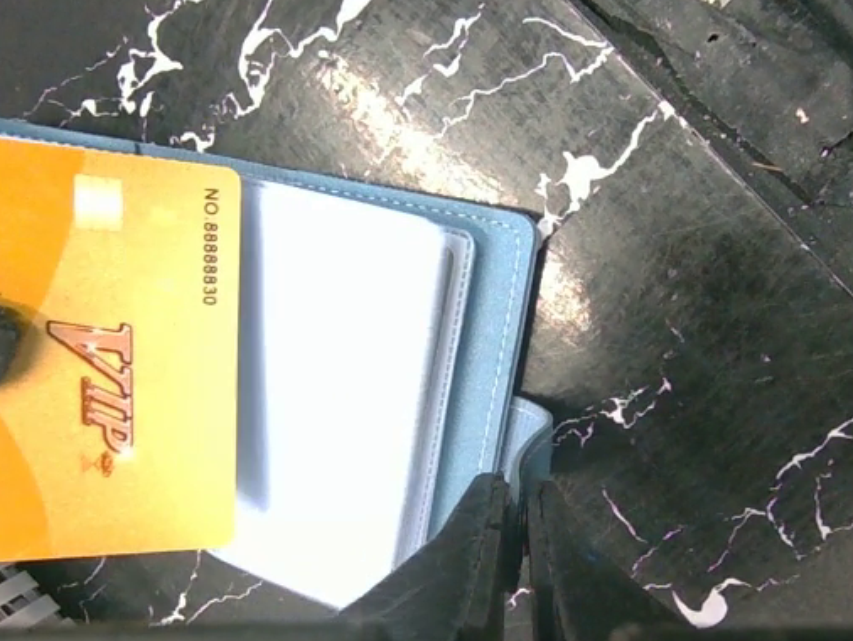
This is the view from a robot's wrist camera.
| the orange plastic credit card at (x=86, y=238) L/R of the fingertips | Left. |
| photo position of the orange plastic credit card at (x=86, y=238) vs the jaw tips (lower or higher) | Higher. |
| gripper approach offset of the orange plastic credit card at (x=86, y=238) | 38 mm. |
